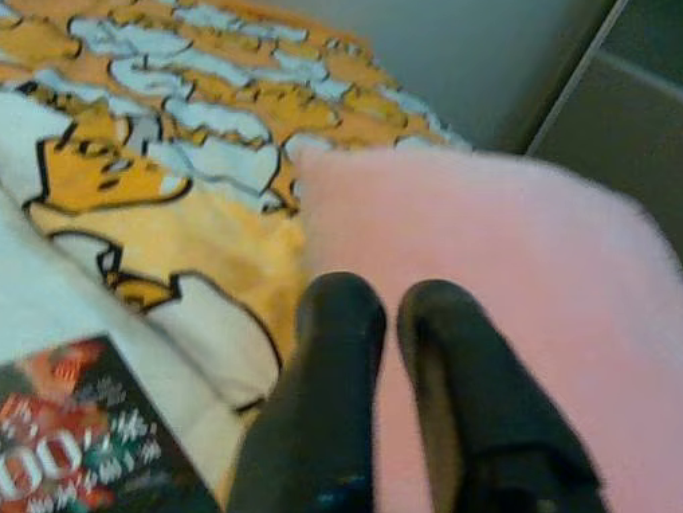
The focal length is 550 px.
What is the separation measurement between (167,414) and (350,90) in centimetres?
72.6

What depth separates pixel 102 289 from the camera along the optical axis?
1.214 feet

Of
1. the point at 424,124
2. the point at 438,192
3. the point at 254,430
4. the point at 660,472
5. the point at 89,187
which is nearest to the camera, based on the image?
the point at 254,430

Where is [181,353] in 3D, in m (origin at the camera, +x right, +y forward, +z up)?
(-0.100, 0.344, -0.061)

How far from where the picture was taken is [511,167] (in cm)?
32.7

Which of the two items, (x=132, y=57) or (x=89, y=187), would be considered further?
(x=132, y=57)

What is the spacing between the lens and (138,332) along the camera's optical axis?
0.347 metres

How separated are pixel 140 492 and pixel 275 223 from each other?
0.265 metres

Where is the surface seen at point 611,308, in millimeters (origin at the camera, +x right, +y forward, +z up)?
(130, 260, -25)

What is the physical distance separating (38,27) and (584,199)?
0.674 m

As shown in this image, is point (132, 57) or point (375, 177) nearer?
point (375, 177)

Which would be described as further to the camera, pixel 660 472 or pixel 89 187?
pixel 89 187

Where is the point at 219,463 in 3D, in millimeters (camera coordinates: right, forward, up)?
(-65, 291, -111)

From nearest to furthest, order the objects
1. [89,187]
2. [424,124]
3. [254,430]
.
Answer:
[254,430]
[89,187]
[424,124]

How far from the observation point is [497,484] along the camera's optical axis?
2.50 inches

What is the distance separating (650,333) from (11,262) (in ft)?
1.272

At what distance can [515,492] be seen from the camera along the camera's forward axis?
0.062m

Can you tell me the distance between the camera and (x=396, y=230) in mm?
281

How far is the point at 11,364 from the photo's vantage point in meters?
0.292

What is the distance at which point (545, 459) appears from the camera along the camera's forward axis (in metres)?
0.066

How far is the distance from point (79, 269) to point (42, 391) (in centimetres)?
11.6

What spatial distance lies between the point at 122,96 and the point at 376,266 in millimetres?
461

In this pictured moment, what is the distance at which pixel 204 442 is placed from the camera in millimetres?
299
